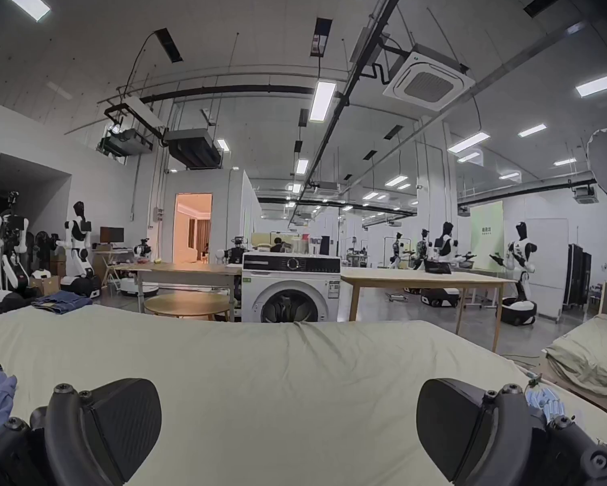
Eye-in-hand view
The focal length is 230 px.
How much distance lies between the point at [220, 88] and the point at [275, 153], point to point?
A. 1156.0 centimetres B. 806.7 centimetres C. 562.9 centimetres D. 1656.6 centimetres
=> C
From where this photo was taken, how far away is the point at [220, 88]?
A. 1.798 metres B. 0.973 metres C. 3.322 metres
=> C
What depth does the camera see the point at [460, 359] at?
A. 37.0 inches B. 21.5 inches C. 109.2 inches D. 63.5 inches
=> B
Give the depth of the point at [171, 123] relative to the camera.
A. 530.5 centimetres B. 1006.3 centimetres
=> A
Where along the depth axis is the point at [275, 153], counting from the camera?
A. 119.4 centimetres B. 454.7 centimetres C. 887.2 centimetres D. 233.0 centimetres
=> C
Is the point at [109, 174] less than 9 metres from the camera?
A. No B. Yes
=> B
